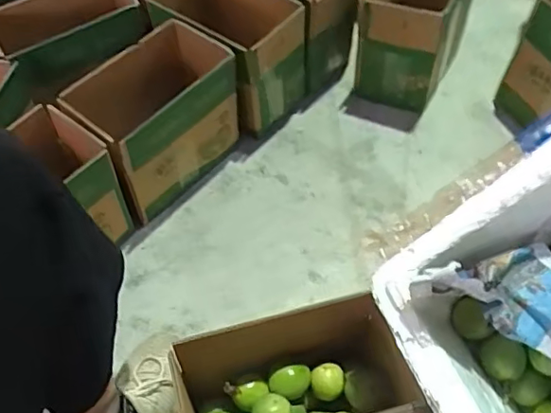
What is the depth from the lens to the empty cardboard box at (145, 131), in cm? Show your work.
Opposite edges: (109, 152), (236, 64)
Actual size across the line of sight ≈ 24.3 cm
Size in pixels = √((236 - 109)² + (152 - 64)²) = 155 px
Focal length ≈ 560 px
Depth = focal length × actual size / size in pixels = 560 × 24.3 / 155 = 87.8 cm
